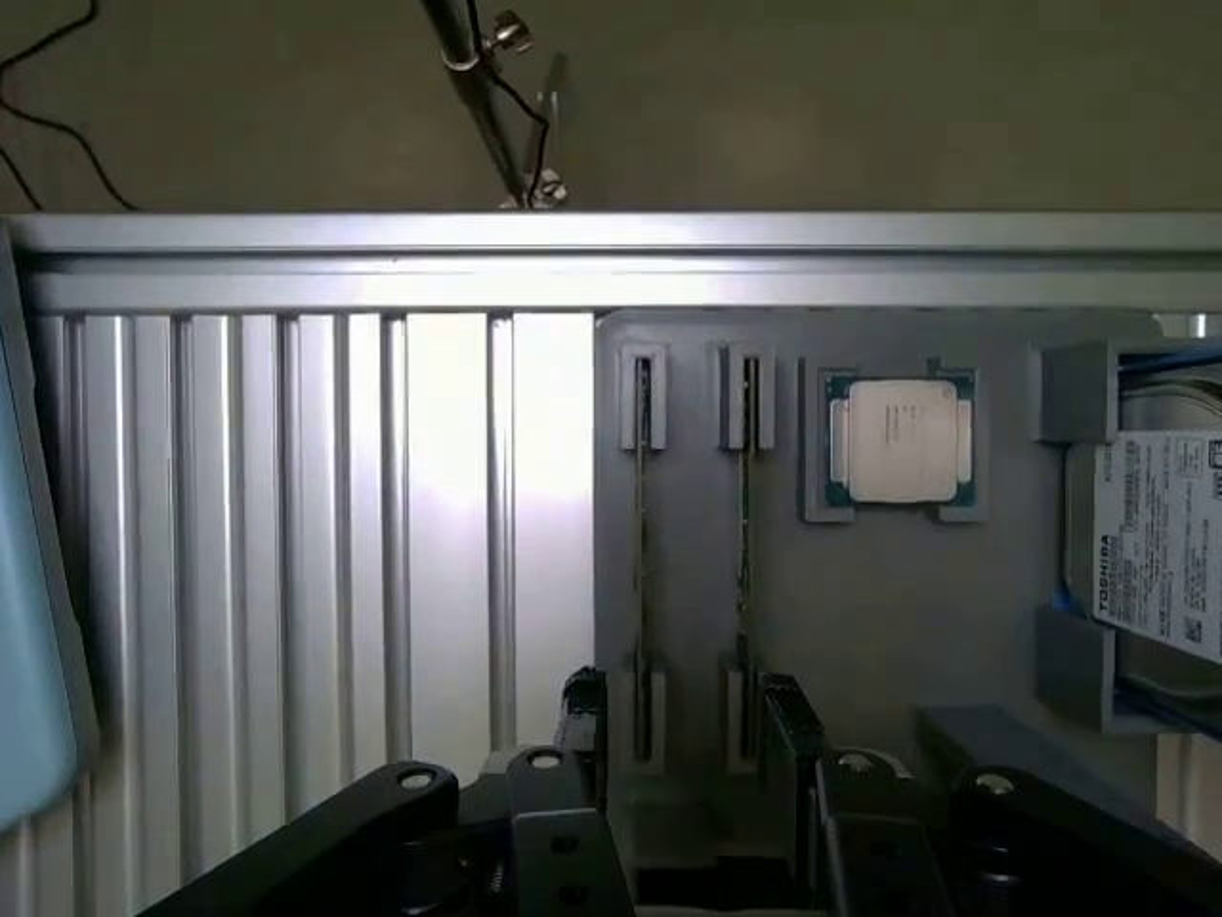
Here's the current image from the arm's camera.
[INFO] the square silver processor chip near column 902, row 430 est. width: 4.8 cm.
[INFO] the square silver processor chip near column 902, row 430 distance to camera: 25.5 cm.
